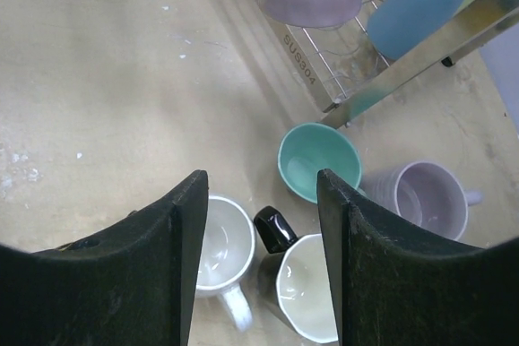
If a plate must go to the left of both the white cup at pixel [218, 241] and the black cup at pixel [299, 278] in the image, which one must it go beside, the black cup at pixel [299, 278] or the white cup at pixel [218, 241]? the white cup
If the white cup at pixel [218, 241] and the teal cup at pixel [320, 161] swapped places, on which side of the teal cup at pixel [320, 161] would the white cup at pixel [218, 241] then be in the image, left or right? right
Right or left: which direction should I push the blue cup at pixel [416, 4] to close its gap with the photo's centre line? left
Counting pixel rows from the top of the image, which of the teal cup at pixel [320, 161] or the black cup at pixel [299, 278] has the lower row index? the teal cup
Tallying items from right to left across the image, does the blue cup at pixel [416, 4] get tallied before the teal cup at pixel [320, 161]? yes
